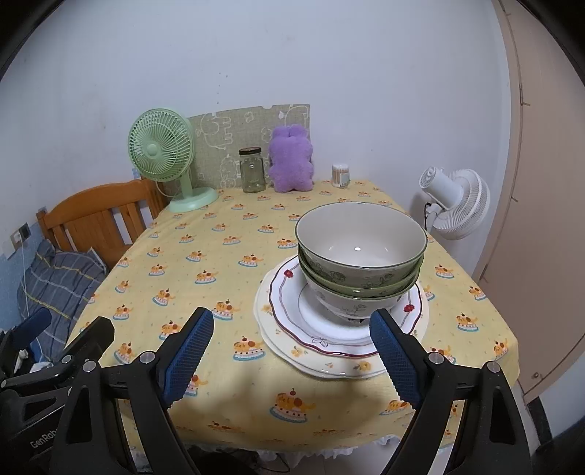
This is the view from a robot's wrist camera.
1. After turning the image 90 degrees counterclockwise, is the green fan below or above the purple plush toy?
below
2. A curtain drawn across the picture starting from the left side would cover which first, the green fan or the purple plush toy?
the green fan
